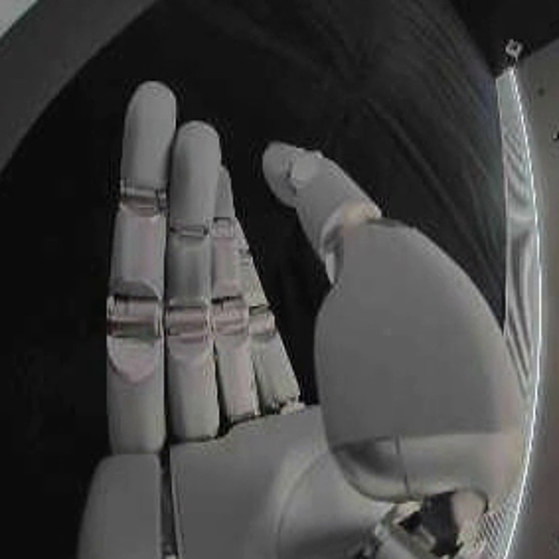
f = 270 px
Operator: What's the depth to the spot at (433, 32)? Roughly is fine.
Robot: About 45 inches
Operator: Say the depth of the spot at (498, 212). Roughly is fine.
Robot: About 45 inches
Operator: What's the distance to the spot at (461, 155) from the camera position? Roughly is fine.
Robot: About 40 inches
